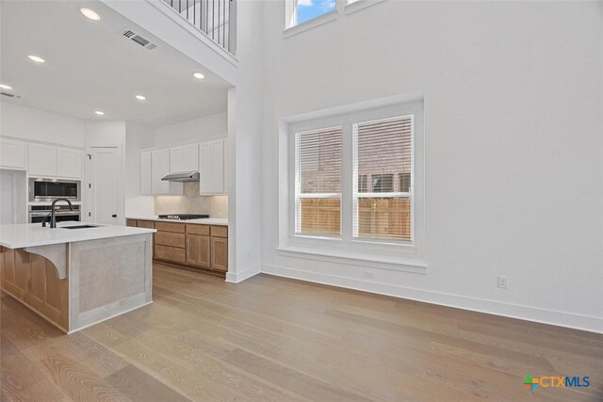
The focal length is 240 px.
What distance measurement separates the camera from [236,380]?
1.62m

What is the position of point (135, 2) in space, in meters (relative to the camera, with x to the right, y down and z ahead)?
(-1.54, -1.84, 2.23)

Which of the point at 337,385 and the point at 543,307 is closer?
the point at 337,385

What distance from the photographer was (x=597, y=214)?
86.6 inches

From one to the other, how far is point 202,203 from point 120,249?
8.27ft

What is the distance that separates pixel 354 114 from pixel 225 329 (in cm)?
314

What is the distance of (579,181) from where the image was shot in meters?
2.25

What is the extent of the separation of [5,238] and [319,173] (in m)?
3.40

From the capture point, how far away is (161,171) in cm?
506

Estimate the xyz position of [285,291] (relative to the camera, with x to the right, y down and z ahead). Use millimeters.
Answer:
(-220, 1204, 3211)

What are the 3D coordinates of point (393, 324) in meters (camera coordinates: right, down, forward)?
(0.90, 1.21, 2.37)

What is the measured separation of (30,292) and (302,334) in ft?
9.87

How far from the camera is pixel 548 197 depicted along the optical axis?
92.6 inches

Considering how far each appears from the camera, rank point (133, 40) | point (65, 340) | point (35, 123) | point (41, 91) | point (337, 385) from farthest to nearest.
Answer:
1. point (35, 123)
2. point (41, 91)
3. point (133, 40)
4. point (65, 340)
5. point (337, 385)

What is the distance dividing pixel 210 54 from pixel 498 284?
4.31 m

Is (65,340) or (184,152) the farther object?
(184,152)

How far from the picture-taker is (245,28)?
3697 millimetres

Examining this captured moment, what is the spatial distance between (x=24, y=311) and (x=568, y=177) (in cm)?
568

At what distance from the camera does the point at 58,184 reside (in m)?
4.74

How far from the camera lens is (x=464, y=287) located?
2.70m

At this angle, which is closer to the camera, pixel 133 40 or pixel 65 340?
pixel 65 340

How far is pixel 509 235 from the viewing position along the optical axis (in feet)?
8.21

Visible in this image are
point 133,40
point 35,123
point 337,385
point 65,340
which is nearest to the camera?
point 337,385
